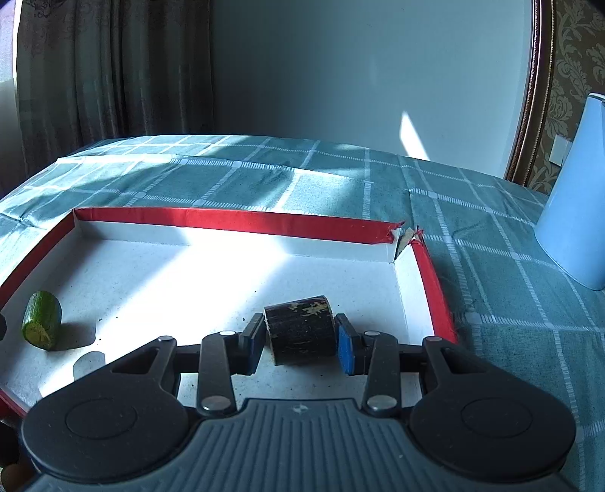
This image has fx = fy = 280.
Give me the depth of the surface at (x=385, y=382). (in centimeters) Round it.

6 centimeters.

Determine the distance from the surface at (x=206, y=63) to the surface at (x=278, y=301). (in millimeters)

1242 millimeters.

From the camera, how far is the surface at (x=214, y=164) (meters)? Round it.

0.38 meters.

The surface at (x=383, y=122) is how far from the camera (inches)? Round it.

34 inches.

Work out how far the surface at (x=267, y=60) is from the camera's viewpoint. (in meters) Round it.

0.91 meters.

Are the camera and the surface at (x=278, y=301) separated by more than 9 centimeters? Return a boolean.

True

